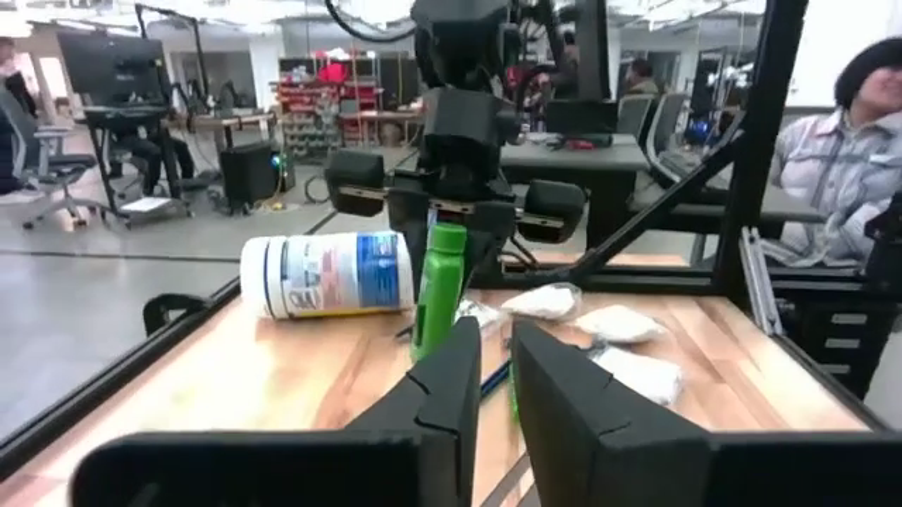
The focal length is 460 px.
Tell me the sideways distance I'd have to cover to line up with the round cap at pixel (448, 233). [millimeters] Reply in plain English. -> I need to move sideways to line up with the round cap at pixel (448, 233), and the move is 15 millimeters left.
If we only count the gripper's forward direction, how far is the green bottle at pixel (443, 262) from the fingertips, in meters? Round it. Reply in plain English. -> The green bottle at pixel (443, 262) lies ahead of the gripper tips, along the gripper axis, by 0.17 meters.
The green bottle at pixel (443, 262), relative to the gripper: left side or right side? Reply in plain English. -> The green bottle at pixel (443, 262) lies to the gripper's left.
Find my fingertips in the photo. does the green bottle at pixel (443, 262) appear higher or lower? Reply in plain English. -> The green bottle at pixel (443, 262) is higher in the photo.
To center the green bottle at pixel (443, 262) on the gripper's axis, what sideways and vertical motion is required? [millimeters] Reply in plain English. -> In the tool frame, pointing the fingers straight at the green bottle at pixel (443, 262) calls for a shift of 18 millimeters left and 45 millimeters down.
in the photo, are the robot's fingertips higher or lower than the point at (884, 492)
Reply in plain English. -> In the photo, the robot's fingertips appear higher than the point at (884, 492).
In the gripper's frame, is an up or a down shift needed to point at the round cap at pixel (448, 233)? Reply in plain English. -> In the tool frame, pointing straight at the round cap at pixel (448, 233) requires the gripper to move down.
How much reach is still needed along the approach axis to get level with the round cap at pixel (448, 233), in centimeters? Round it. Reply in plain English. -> The forward distance from the fingertips along the gripper's pointing direction to the round cap at pixel (448, 233) is 18 centimeters.
